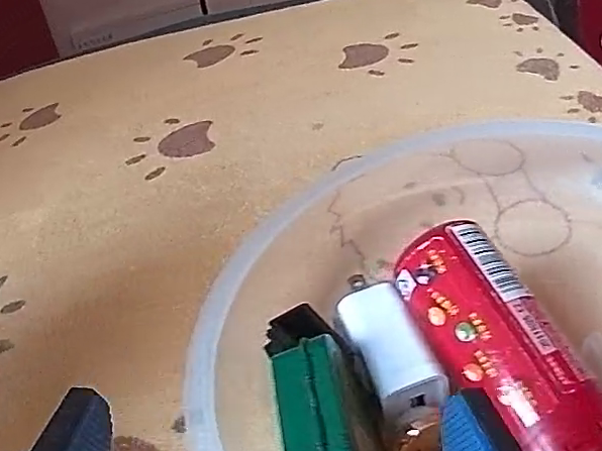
To make the red tube's bounding box enclose the white charger as well, do you extend it on the left or right side? Return JSON. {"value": "left"}
Along the camera's left-right direction, which way would the red tube have to move to get closer to the white charger: right or left? Return JSON. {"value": "left"}
